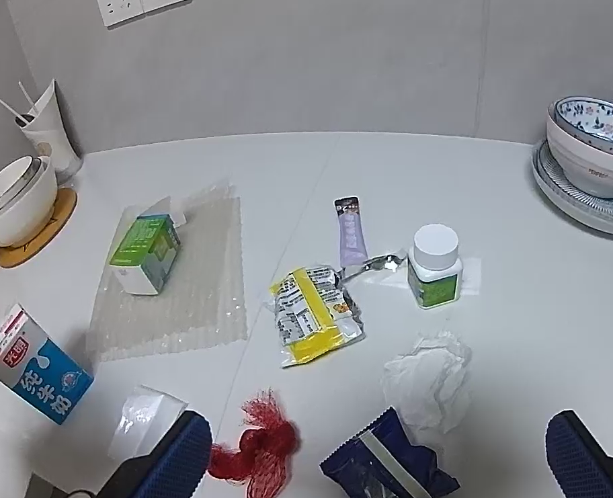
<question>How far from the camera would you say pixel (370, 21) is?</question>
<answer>That's 46.3 centimeters.</answer>
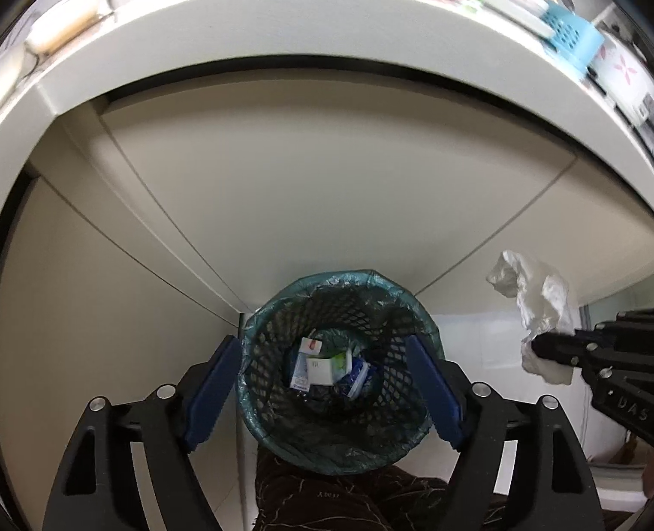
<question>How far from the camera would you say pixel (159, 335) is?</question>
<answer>That's 28.9 centimeters.</answer>
